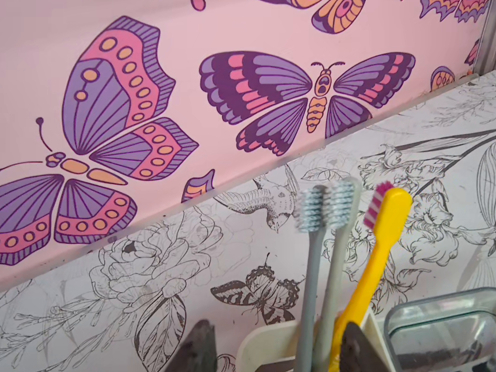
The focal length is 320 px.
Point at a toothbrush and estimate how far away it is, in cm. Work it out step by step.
Location: (392, 200)
Edges: (330, 355), (397, 188)
Span in pixels = √((397 − 330)² + (355 − 188)²) = 180 px
Actual span ≈ 7.4 cm
Depth = focal length × actual span ÷ span in pixels = 320 × 7.4 ÷ 180 = 13.2 cm
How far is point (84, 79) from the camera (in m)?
0.317
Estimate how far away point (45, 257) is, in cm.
37.3
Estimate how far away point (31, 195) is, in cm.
33.7
